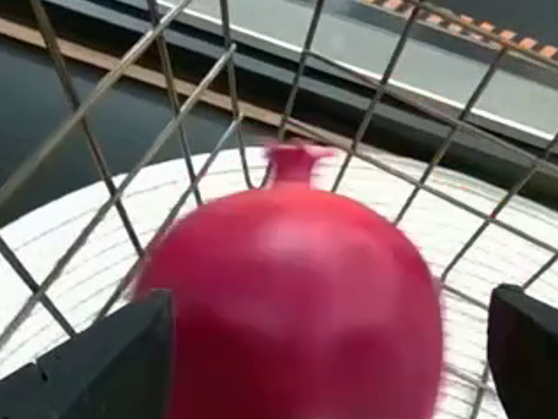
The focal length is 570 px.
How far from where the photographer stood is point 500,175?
24.7 cm

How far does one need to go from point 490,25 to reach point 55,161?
1.687 meters

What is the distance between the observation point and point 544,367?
0.276 feet

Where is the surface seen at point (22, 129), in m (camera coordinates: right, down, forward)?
(-0.098, -0.031, 0.221)

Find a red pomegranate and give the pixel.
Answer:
[293,347]

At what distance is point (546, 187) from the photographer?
24.7cm

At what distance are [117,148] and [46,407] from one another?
170 mm

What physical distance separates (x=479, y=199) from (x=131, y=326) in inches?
7.35

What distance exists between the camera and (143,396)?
0.087 m

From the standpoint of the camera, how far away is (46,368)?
73 millimetres

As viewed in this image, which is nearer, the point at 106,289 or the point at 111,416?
the point at 111,416

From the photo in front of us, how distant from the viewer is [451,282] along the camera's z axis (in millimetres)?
216

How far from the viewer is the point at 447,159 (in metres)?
0.249

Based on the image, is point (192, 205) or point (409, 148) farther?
point (409, 148)

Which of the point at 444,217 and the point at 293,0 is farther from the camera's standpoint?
the point at 293,0

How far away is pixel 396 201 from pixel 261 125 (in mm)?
64

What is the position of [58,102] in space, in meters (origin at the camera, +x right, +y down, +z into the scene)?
(-0.087, -0.042, 0.230)

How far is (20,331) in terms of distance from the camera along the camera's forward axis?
0.594 feet
